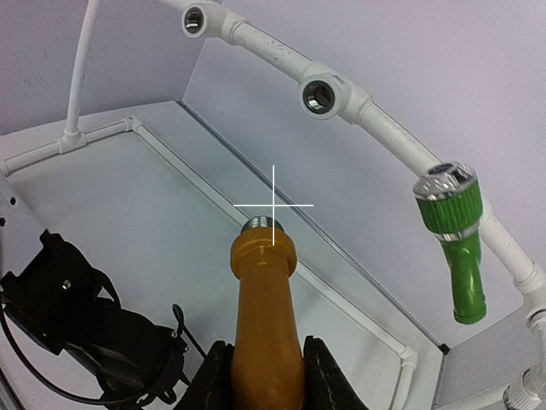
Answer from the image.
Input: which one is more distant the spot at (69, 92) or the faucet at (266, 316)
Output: the spot at (69, 92)
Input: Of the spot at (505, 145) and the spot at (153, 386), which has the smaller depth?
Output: the spot at (153, 386)
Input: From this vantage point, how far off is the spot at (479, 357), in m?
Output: 0.524 meters
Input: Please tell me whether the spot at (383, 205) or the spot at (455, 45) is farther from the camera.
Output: the spot at (383, 205)
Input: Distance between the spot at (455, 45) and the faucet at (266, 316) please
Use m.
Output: 0.653 meters
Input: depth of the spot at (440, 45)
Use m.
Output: 0.479 meters
